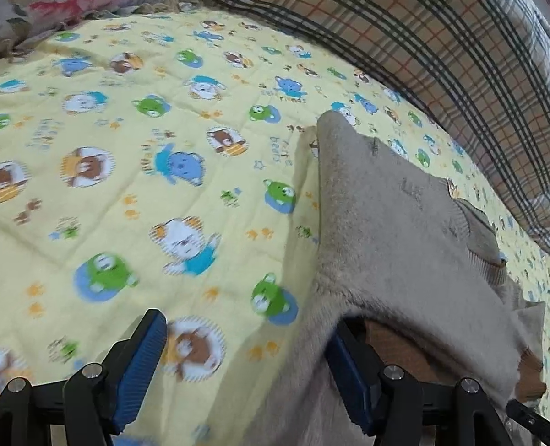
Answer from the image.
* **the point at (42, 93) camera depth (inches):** 5.6
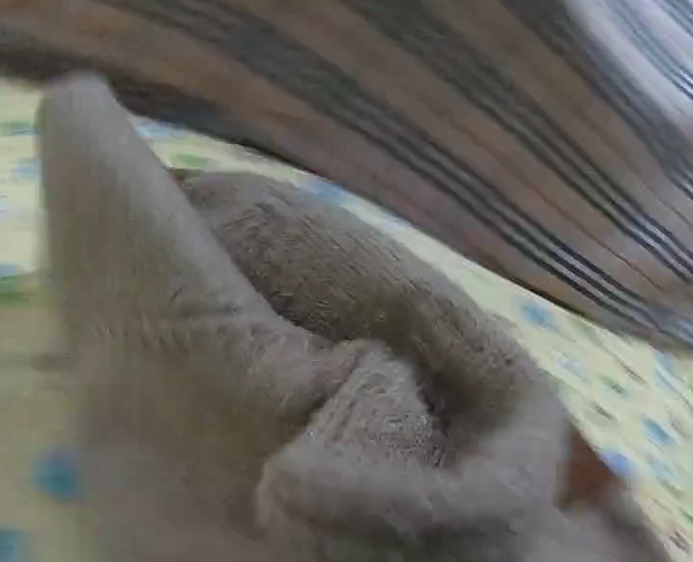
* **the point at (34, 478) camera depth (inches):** 7.7
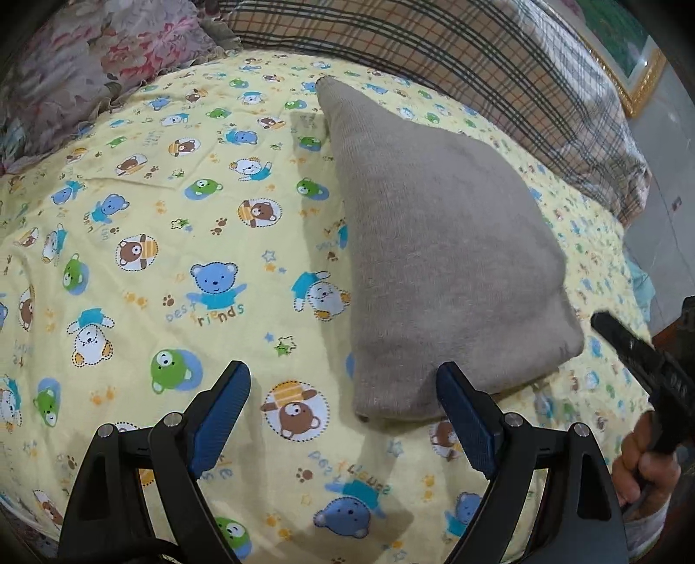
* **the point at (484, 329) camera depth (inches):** 5.0
